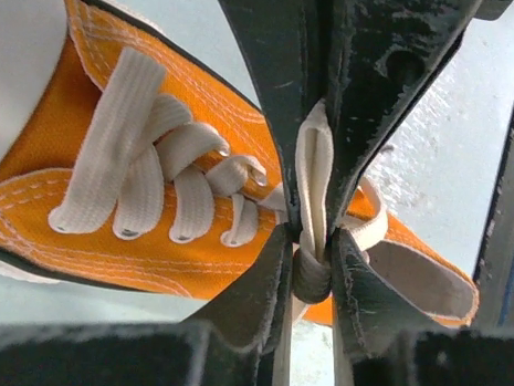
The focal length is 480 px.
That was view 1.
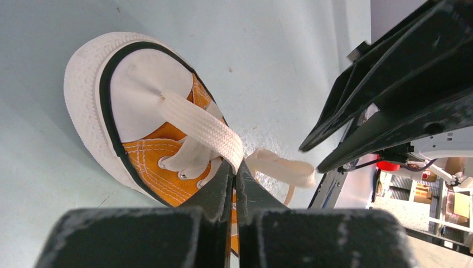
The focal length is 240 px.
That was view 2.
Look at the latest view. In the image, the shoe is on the left.
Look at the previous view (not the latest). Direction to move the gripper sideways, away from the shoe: right.
